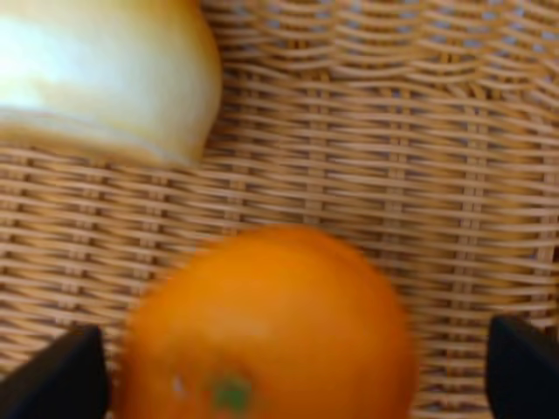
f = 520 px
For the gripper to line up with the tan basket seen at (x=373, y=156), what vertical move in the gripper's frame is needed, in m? up: 0.02
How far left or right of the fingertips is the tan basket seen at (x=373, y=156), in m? right: 0.03
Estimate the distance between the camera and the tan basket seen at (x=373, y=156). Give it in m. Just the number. 0.18
